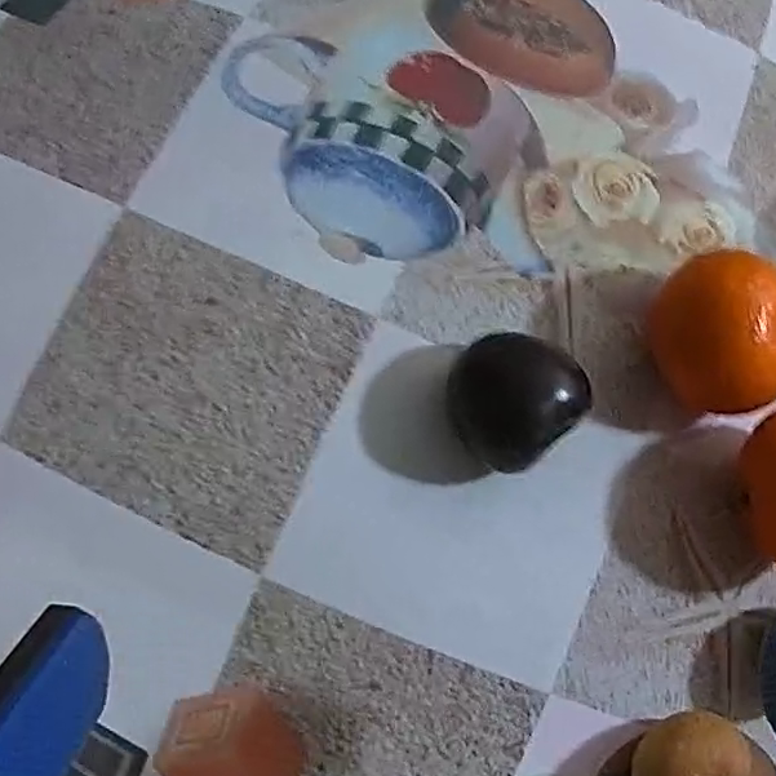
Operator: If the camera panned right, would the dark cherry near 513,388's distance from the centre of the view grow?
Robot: no
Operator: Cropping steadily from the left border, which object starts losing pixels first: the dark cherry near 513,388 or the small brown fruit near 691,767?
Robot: the dark cherry
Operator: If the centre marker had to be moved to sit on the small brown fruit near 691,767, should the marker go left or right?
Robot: right
